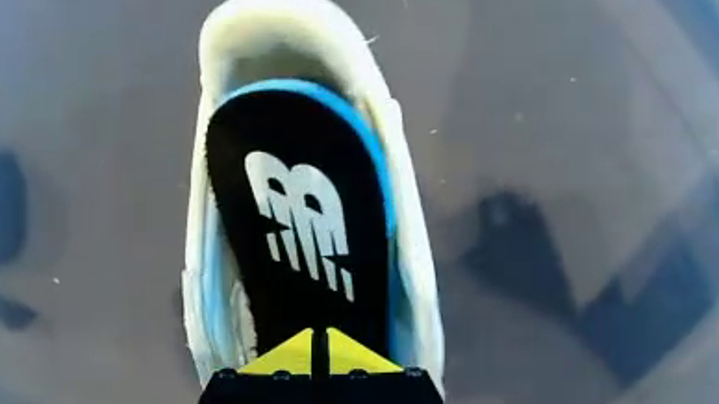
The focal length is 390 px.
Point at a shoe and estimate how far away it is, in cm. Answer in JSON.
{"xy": [308, 236], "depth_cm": 12.3}
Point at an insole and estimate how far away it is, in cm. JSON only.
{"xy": [295, 158], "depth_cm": 11.2}
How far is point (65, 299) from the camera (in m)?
0.205
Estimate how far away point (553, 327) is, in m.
0.192
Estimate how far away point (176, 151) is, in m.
0.212
